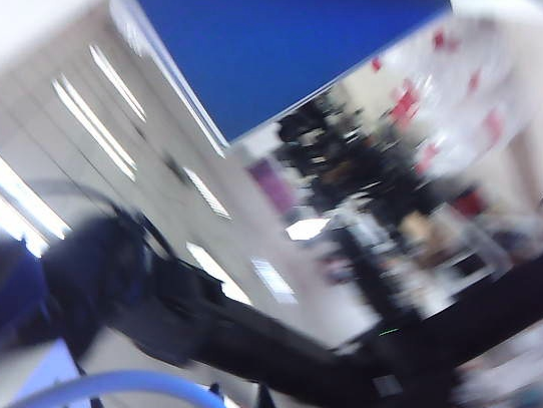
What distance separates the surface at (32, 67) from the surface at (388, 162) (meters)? 2.92 m
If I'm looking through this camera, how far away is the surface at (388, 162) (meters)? 3.43 m
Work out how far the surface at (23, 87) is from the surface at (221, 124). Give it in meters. 3.30 m
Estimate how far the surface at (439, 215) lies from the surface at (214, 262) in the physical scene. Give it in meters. 3.06 m
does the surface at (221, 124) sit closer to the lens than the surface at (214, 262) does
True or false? True
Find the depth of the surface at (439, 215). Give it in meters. 2.86 m
